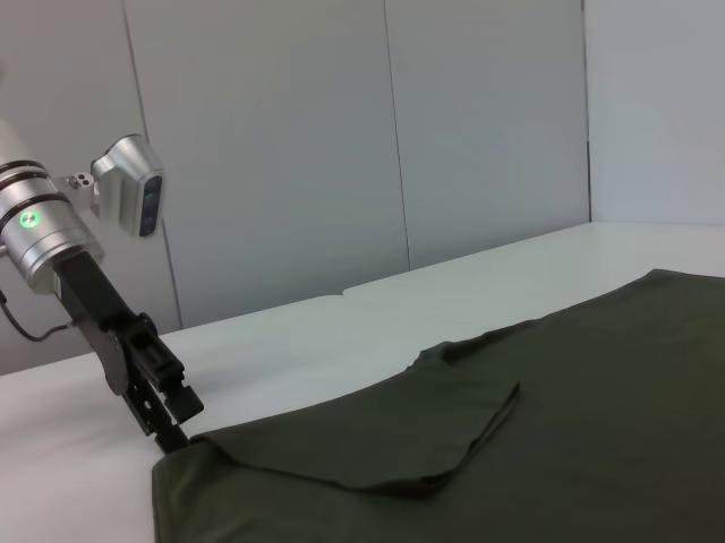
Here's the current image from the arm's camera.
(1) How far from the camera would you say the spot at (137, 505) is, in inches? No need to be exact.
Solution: 18 inches.
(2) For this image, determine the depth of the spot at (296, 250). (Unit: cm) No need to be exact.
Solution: 109 centimeters.
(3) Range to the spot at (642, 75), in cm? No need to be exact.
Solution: 119 centimeters.
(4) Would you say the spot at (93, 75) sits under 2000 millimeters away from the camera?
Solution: Yes.
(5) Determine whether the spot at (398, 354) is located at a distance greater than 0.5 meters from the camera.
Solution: Yes.
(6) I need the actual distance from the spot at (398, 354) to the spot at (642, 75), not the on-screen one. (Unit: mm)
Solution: 785 millimeters.
